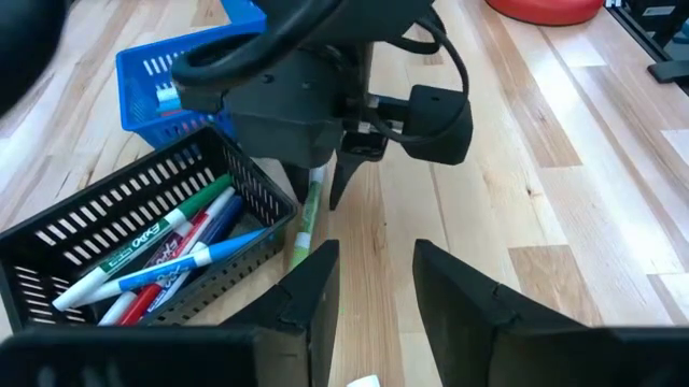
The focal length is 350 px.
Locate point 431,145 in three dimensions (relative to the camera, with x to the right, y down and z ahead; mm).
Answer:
(48, -29, 200)

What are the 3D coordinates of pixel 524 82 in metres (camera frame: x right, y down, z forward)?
(0.188, -0.121, 0.365)

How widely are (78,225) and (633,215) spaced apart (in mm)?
407

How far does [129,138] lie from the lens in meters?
0.332

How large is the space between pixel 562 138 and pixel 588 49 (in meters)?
0.158

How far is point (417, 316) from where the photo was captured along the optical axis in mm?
230

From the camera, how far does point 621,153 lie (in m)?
0.305

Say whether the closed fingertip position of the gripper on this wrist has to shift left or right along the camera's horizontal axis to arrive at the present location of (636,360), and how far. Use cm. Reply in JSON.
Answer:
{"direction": "right", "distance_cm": 2.0}

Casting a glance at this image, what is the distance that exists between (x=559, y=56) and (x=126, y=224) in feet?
1.511

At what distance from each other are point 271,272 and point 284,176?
88mm

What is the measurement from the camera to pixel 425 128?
0.197m

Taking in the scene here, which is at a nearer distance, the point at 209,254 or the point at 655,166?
the point at 209,254

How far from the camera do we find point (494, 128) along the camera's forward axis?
0.326 metres

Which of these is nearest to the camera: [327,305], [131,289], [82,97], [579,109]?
[327,305]

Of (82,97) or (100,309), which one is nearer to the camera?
(100,309)

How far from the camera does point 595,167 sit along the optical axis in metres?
0.297

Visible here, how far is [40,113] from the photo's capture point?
0.355m

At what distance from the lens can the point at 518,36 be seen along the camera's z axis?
1.359 feet

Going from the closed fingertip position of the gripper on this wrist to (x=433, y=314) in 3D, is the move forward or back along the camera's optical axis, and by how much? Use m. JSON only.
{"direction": "back", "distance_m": 0.022}

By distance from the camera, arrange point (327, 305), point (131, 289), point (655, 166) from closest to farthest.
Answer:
1. point (327, 305)
2. point (131, 289)
3. point (655, 166)

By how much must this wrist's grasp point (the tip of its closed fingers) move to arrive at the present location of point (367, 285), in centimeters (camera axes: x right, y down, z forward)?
(0.4, 4.3, 13.3)

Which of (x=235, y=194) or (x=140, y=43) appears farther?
(x=140, y=43)

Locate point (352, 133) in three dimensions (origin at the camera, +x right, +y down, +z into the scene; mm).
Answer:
(4, -40, 221)

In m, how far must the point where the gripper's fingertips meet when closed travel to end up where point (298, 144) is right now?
0.074

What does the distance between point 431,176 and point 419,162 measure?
0.058ft

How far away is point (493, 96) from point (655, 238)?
183mm

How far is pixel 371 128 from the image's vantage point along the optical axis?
0.698 feet
